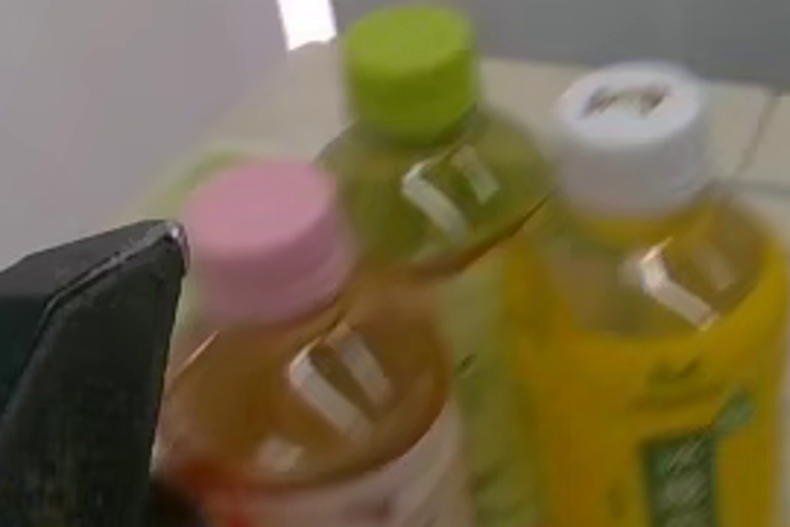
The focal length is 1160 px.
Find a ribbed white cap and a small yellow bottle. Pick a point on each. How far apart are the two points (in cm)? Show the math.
Ribbed white cap: pixel (630, 121), depth ≈ 23.2 cm
Small yellow bottle: pixel (648, 282), depth ≈ 23.2 cm
Gap in the image plane ≈ 3.3 cm
Depth gap = 23.2 - 23.2 = 0.0 cm
Straight-line distance = sqrt(gap in the image plane^2 + depth gap^2) = sqrt(3.3^2 + 0.0^2) = 3.3 cm
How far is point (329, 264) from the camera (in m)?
0.222
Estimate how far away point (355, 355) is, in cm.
22.8
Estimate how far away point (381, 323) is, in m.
0.235
